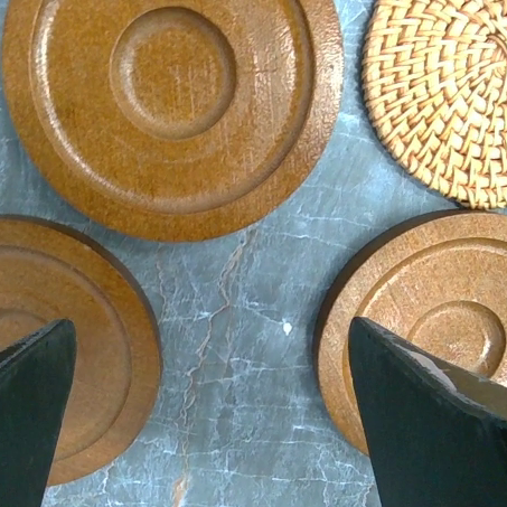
[INFO] lateral correction for the woven coaster located at column 503, row 78: right
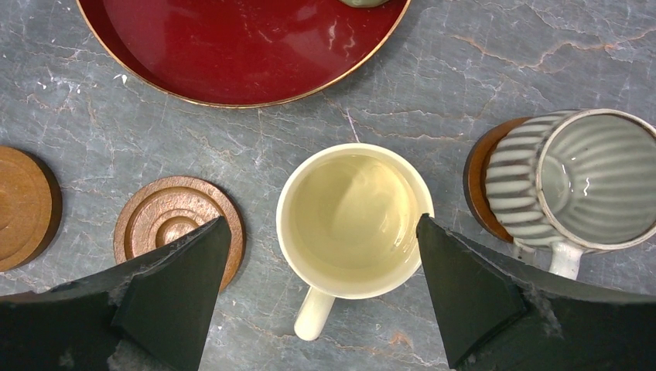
[INFO] lateral correction for the coaster located at column 30, row 192: left
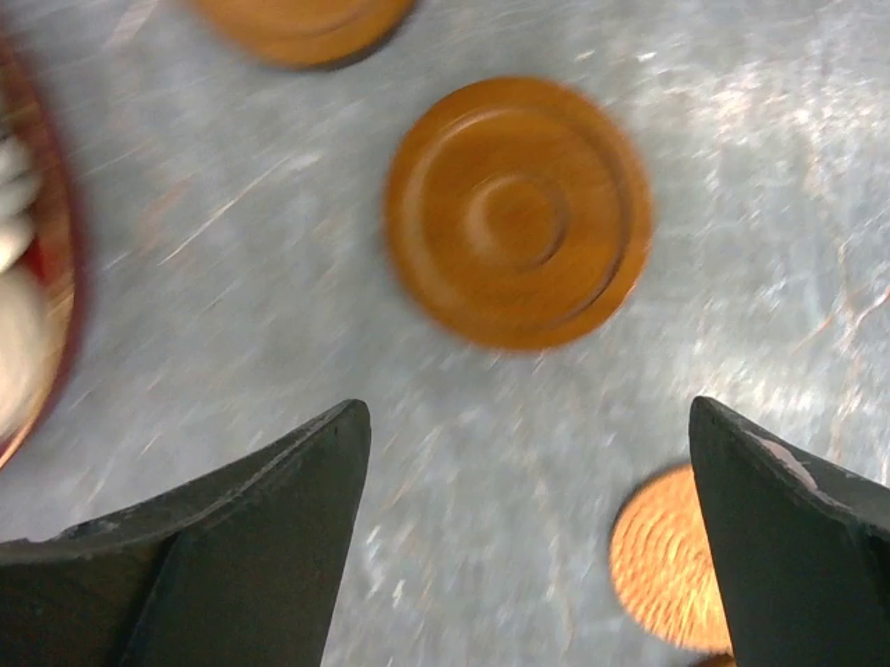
[INFO] lateral correction for the lighter copper coaster located at column 661, row 562: right
